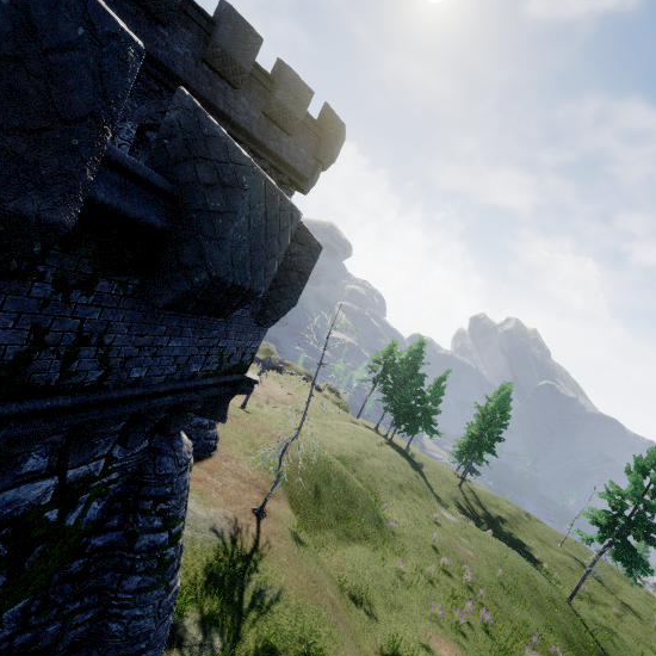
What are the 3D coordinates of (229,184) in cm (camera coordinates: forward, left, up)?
(421, 105, 154)

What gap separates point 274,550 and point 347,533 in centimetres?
702

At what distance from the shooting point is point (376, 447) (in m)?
35.3

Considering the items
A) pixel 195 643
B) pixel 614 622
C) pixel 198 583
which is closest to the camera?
pixel 195 643

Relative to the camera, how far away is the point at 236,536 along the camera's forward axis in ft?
42.1

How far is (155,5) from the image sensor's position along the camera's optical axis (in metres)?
11.4

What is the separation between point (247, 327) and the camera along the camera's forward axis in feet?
23.4

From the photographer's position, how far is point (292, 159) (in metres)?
16.0

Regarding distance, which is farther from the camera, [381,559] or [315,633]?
[381,559]

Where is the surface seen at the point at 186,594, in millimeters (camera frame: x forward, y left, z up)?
(9553, 3517, -6669)

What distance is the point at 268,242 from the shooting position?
4.92 meters

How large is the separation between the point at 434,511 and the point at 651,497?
47.6ft

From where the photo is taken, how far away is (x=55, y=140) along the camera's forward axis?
2294 mm

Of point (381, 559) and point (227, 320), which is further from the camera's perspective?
point (381, 559)

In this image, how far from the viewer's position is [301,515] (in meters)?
18.1

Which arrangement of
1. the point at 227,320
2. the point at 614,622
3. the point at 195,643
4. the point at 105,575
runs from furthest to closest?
1. the point at 614,622
2. the point at 195,643
3. the point at 105,575
4. the point at 227,320

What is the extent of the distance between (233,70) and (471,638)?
24143 mm

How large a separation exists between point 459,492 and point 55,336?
46.3 meters

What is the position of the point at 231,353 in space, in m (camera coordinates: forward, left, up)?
(7.07, 1.74, -0.47)

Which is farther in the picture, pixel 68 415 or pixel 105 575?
pixel 105 575

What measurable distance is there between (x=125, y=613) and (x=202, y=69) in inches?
589

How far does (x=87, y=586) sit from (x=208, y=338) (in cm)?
491

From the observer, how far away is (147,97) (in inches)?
502
